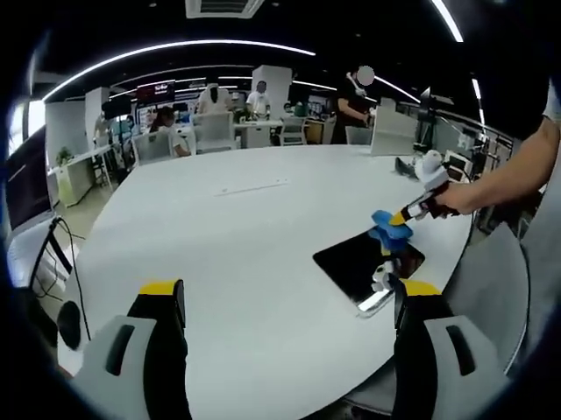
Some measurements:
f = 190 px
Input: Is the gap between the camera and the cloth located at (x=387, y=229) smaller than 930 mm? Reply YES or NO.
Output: YES
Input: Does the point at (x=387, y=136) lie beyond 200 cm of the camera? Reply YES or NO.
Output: NO
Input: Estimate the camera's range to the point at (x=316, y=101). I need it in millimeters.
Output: 5363 mm
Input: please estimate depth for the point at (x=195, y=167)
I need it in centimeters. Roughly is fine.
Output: 89 cm
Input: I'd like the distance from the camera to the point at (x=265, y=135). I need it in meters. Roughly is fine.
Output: 2.87 m
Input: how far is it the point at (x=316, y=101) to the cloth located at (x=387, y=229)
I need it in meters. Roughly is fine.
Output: 6.13 m
